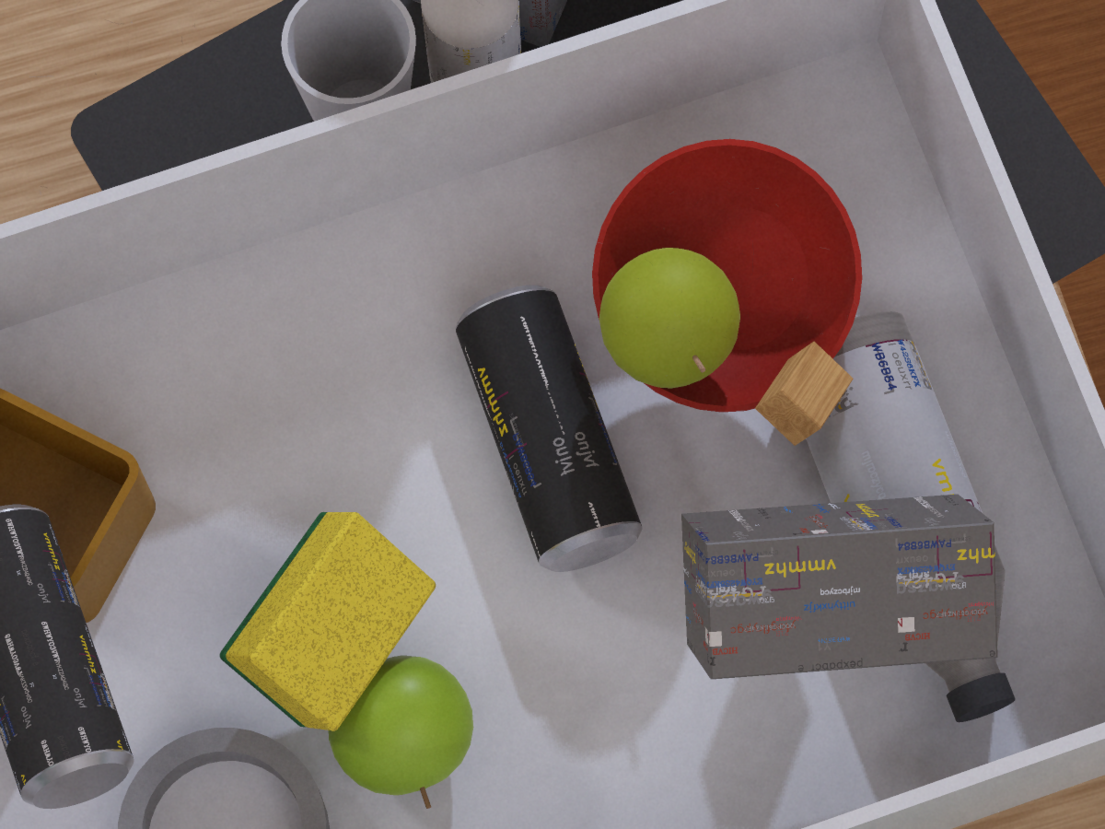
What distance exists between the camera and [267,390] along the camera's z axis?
1.699 meters

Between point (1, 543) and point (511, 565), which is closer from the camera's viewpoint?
point (1, 543)

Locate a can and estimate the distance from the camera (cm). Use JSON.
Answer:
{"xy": [52, 674], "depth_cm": 152.9}

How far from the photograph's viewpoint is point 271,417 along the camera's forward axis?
169.5 centimetres

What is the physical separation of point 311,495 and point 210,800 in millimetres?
159

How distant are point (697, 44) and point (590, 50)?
6.7 cm

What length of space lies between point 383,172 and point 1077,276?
1036 mm

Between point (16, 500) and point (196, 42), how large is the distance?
0.259 m

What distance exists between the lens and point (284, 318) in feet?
5.611

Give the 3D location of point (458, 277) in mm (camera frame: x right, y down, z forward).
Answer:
(-48, -69, 1715)

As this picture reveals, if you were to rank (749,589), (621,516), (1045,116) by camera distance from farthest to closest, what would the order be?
1. (1045,116)
2. (621,516)
3. (749,589)

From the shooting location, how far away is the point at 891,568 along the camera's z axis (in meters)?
1.522

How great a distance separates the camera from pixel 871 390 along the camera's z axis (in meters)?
1.627

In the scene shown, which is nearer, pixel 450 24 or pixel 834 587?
pixel 834 587

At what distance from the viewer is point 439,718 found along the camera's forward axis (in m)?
1.587

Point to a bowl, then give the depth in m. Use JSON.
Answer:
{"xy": [756, 247], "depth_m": 1.653}

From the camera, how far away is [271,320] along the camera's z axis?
1.710m

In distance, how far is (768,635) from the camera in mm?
1520

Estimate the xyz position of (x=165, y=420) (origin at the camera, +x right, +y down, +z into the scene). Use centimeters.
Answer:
(-19.3, 0.3, 169.5)
